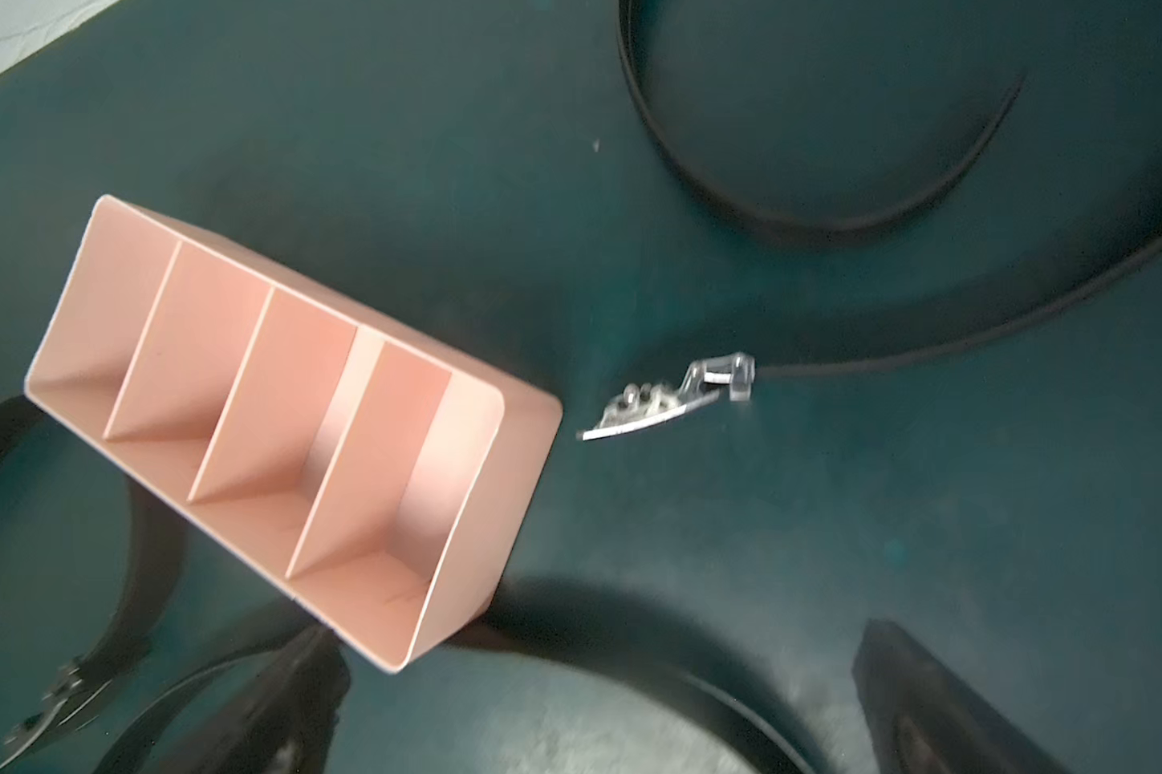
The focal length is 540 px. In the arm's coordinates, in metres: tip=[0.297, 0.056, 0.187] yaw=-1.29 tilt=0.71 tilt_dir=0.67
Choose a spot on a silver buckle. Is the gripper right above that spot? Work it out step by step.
Silver buckle: at (648, 405)
Spot straight below the gripper: (700, 537)
Gap right in the image ≈ -0.016 m
Gap up in the image ≈ 0.057 m
Image right, in the arm's axes = (cos(yaw), sin(yaw)) = (cos(-1.29), sin(-1.29)) = (0.277, -0.961)
Image up, in the arm's axes = (-sin(yaw), cos(yaw)) = (0.961, 0.277)
Move = gap right · image right + gap up · image up = -0.016 · (0.277, -0.961) + 0.057 · (0.961, 0.277) = (0.050, 0.031) m
New position = tip + move = (0.297, 0.056) + (0.050, 0.031) = (0.347, 0.087) m
Length of the move = √(0.050² + 0.031²) = 0.059 m
Lined up (within 0.02 m)? 0.059 ≥ 0.02, so no
